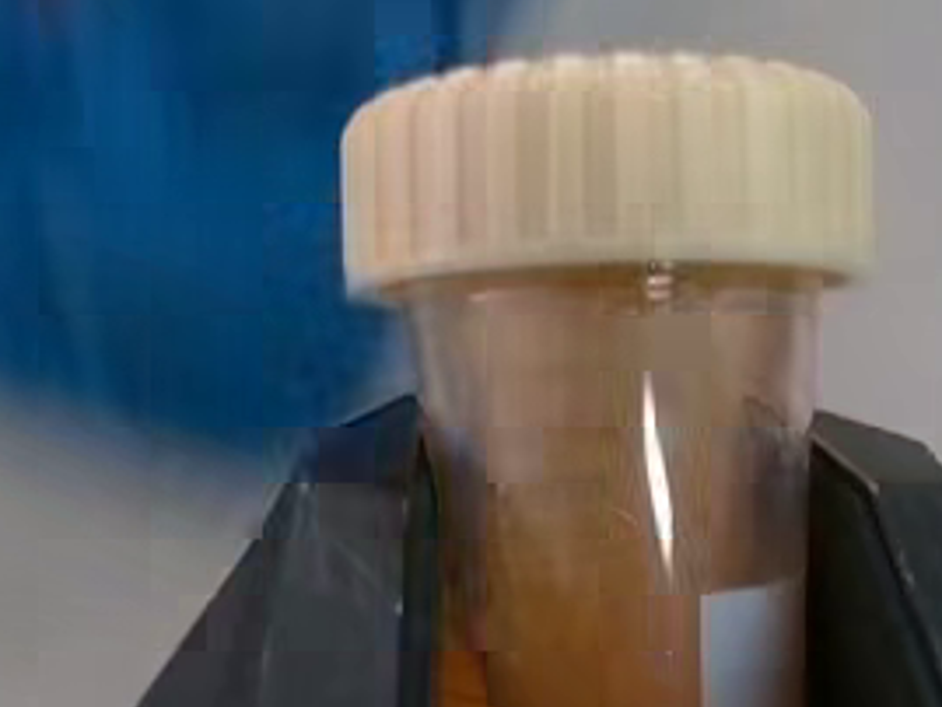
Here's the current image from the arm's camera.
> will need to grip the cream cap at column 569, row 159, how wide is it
1.2 centimeters, roughly.
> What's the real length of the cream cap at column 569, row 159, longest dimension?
Around 3.2 centimeters, longest side.
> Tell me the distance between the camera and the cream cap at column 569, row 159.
I'd estimate 7.7 centimeters.
